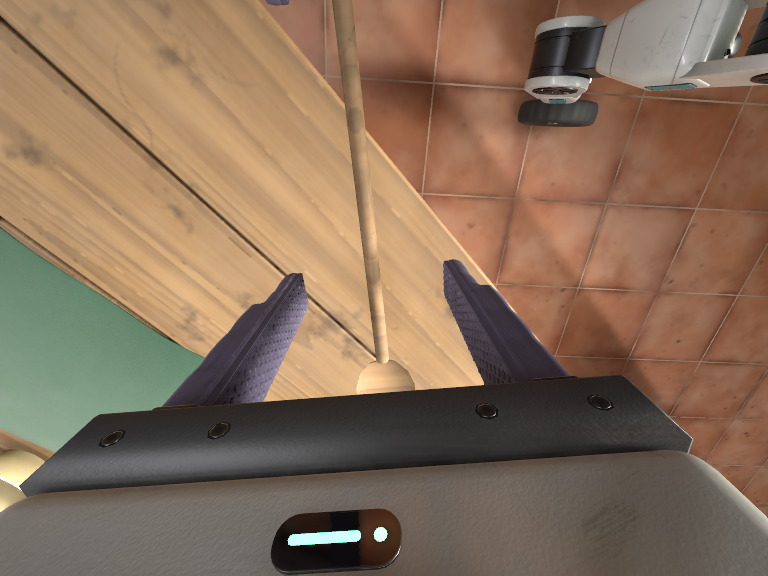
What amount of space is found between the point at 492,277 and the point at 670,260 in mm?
688

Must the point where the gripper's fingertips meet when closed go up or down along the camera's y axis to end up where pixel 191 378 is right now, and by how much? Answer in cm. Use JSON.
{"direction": "down", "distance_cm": 3.3}

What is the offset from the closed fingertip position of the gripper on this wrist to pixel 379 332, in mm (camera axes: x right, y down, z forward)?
(3, 35, 27)

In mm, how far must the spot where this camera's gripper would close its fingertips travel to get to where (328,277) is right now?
125

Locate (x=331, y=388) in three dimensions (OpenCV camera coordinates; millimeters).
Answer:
(-62, 119, 382)

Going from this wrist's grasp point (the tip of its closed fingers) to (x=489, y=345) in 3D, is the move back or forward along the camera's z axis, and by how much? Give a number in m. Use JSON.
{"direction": "back", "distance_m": 0.093}

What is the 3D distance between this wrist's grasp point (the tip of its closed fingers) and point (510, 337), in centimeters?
10.9

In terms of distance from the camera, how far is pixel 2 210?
0.293 m

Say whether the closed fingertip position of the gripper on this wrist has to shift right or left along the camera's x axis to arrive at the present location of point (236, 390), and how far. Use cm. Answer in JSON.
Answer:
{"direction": "left", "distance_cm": 4.3}

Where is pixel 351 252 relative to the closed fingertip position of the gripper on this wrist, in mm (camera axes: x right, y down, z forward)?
(-25, -32, 104)

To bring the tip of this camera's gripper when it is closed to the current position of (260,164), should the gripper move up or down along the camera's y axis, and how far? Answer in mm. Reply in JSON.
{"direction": "up", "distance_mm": 104}

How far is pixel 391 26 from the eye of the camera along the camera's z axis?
94.6cm

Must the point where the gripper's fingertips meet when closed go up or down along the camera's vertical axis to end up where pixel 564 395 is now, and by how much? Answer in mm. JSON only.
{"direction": "down", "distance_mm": 26}

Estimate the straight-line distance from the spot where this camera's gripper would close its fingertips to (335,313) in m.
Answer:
0.142

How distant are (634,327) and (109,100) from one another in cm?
174.1

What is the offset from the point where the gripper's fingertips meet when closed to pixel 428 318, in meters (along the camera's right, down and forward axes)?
(0.053, 0.035, 0.135)

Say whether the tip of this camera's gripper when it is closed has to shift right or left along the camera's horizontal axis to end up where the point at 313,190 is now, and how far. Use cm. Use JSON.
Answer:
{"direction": "left", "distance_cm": 5.7}

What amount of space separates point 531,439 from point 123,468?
80 mm

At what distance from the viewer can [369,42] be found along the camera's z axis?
0.961 m

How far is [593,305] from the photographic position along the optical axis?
1.336 meters
